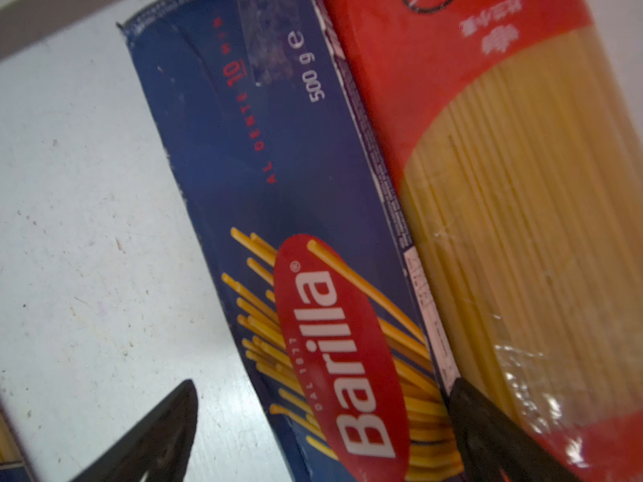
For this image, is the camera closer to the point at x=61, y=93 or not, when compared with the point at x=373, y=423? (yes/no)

No

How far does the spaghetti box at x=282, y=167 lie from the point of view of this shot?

9.1 centimetres

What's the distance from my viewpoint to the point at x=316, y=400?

9.1 centimetres

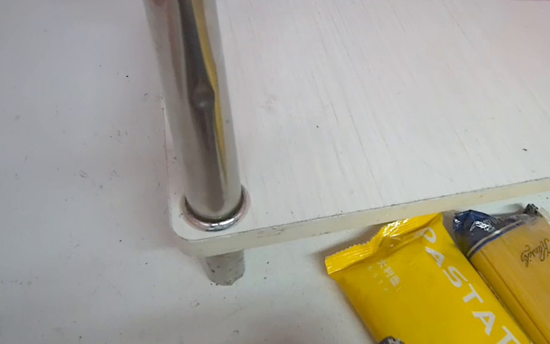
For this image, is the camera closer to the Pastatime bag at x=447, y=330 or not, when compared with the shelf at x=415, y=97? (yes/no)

Yes

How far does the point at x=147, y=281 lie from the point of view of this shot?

25.5 centimetres

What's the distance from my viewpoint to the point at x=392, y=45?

29.7 centimetres

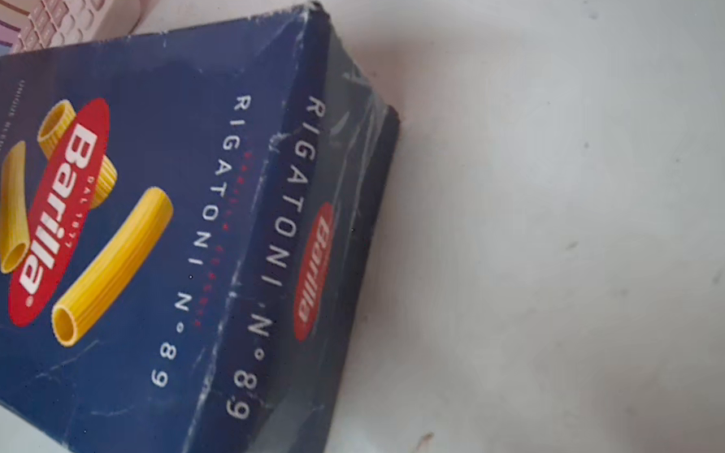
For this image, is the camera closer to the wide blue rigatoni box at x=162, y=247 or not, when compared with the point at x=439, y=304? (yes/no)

Yes

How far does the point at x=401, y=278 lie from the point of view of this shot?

19.8 centimetres

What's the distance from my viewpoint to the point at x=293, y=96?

15.4 centimetres

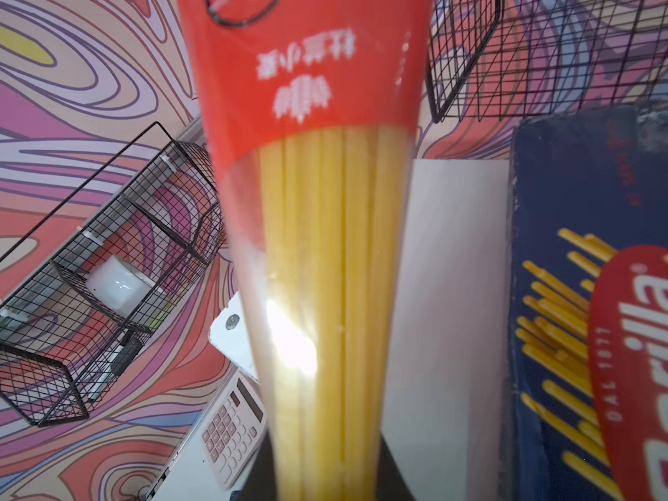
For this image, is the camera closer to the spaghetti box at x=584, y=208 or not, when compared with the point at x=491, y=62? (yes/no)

Yes

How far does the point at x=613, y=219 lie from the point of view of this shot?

11.0 centimetres

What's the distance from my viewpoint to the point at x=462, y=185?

20.1 centimetres

